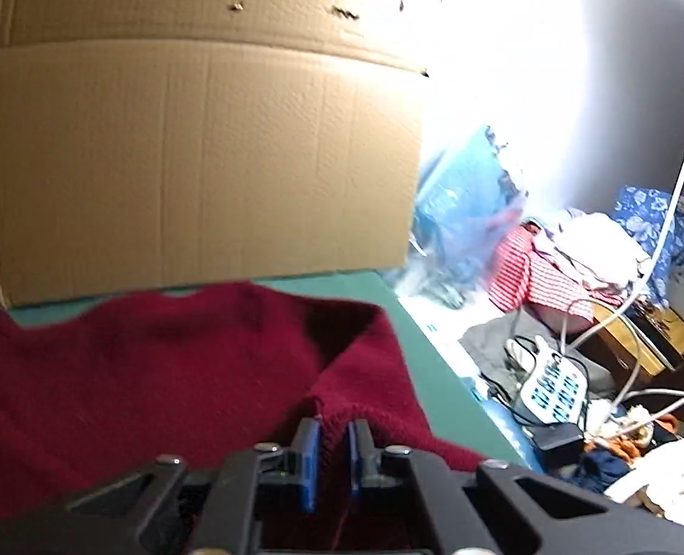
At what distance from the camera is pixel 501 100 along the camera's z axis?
66.2 cm

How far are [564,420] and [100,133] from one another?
0.63 meters

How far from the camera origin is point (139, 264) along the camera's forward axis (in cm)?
40.5

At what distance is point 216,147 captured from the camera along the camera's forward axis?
402mm

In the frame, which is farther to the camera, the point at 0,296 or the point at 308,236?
the point at 308,236

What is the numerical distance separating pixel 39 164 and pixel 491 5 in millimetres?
636

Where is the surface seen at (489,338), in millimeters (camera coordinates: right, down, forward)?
(234, 94, 683)

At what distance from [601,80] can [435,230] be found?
20.59 inches

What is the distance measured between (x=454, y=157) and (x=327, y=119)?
24.4cm

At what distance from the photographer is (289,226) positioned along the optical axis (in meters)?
0.47

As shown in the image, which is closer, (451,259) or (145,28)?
(145,28)

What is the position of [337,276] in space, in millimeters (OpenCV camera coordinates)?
(-5, -2, 521)

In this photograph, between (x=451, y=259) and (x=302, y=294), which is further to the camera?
(x=451, y=259)

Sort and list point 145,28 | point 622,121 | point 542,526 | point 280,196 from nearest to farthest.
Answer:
point 542,526 < point 145,28 < point 280,196 < point 622,121

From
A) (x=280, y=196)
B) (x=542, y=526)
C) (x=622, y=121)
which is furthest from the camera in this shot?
(x=622, y=121)

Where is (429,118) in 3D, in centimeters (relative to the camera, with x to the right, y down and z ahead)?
(12.4, -22.7, 60.5)

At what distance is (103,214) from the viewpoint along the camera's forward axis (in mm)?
370

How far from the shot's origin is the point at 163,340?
0.36 metres

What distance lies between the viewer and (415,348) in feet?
1.47

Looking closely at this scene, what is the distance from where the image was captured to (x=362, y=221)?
51.5 cm

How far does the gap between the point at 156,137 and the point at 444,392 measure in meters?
0.35

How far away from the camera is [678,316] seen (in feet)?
2.46

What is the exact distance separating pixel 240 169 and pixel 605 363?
614mm
